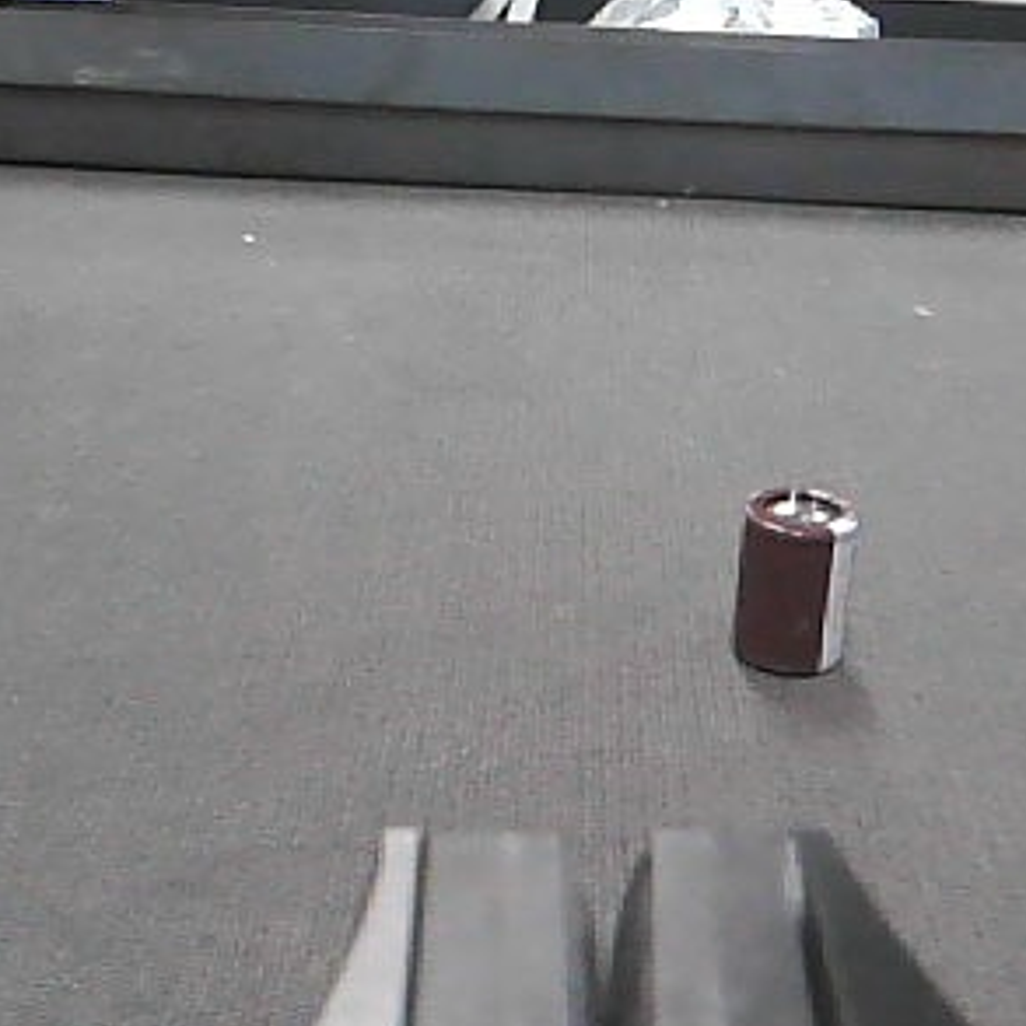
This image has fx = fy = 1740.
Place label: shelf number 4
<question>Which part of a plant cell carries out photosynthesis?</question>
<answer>The chloroplast</answer>
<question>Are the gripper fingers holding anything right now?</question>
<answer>No, they are empty.</answer>
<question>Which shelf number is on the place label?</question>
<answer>Shelf 4</answer>
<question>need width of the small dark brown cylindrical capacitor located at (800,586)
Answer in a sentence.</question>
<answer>Side to side, the width of the small dark brown cylindrical capacitor located at (800,586) is about 2.9cm.</answer>
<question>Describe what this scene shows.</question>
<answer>A small dark brown cylinder with a pale stripe and metal prongs on top stands on a grey surface. Two gripper fingers reach in from the bottom edge. A dark raised border runs across the back, with some white material behind it.</answer>
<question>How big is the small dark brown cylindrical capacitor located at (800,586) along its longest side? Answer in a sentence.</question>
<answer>The overall length of the small dark brown cylindrical capacitor located at (800,586) works out to 5.0cm.</answer>
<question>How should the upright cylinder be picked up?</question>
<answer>Grip it gently by its sides and avoid bending the prongs.</answer>
